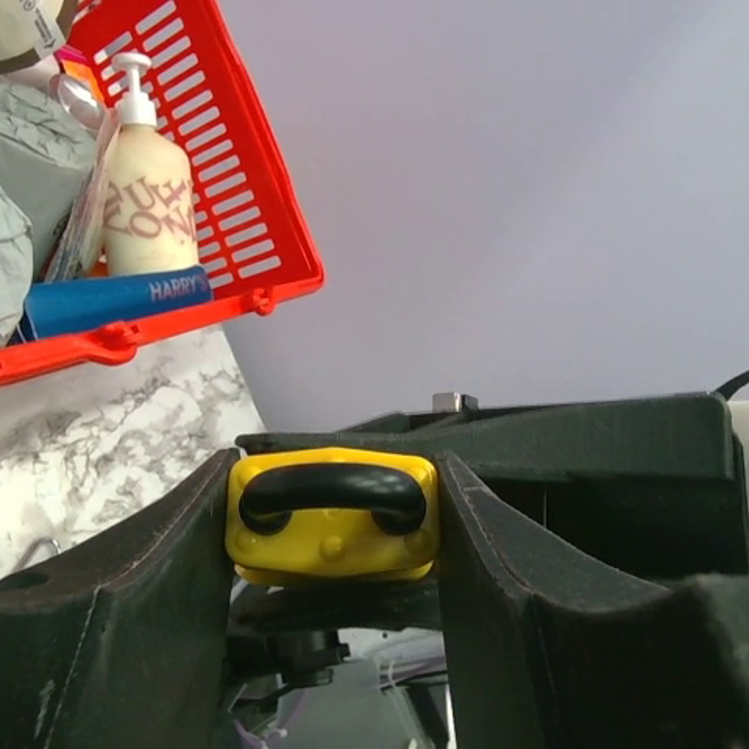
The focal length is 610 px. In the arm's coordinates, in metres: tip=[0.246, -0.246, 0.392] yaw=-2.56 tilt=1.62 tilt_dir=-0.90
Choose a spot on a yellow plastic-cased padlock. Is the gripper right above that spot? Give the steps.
Yellow plastic-cased padlock: at (330, 542)
Going straight down, the gripper lands at: (337, 458)
Error right in the image ≈ -0.006 m
Error up in the image ≈ -0.028 m
Image right, in the arm's axes = (cos(yaw), sin(yaw)) = (cos(-2.56), sin(-2.56)) = (-0.836, -0.549)
Image up, in the arm's axes = (-sin(yaw), cos(yaw)) = (0.549, -0.836)
Move = error right · image right + error up · image up = -0.006 · (-0.836, -0.549) + (-0.028) · (0.549, -0.836) = (-0.010, 0.027) m
New position = tip + move = (0.246, -0.246) + (-0.010, 0.027) = (0.236, -0.219) m
Length of the move = √((-0.010)² + 0.027²) = 0.029 m
Lined up (within 0.02 m)? 0.029 ≥ 0.02, so no
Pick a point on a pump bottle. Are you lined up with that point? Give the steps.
Pump bottle: at (149, 222)
Going straight down, the gripper lands at: (337, 458)
Error right in the image ≈ 0.040 m, after correcting for the viewing angle (in raw pixels, the point is left of the landing spot)
Error up in the image ≈ 0.353 m
Image right, in the arm's axes = (cos(yaw), sin(yaw)) = (cos(-2.56), sin(-2.56)) = (-0.836, -0.549)
Image up, in the arm's axes = (-sin(yaw), cos(yaw)) = (0.549, -0.836)
Move = error right · image right + error up · image up = 0.040 · (-0.836, -0.549) + 0.353 · (0.549, -0.836) = (0.160, -0.317) m
New position = tip + move = (0.246, -0.246) + (0.160, -0.317) = (0.406, -0.563) m
Length of the move = √(0.160² + (-0.317)²) = 0.355 m
Lined up (within 0.02 m)? 0.355 ≥ 0.02, so no
